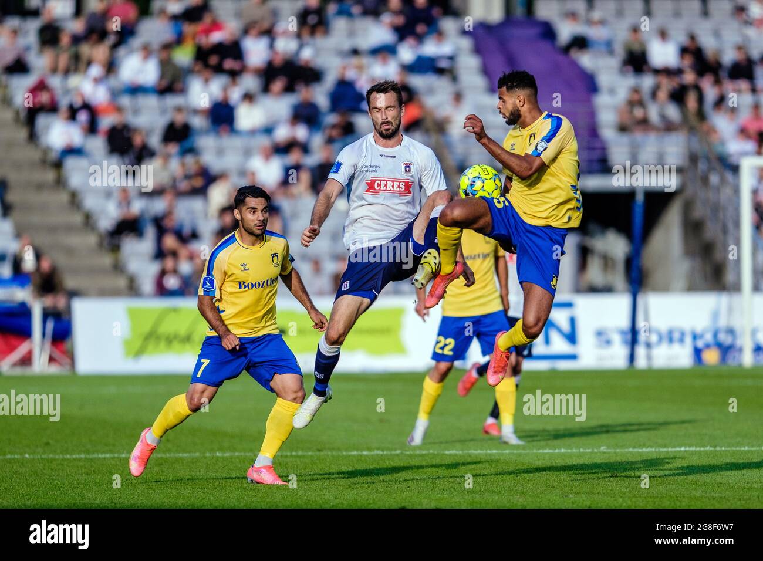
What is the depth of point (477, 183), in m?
9.625
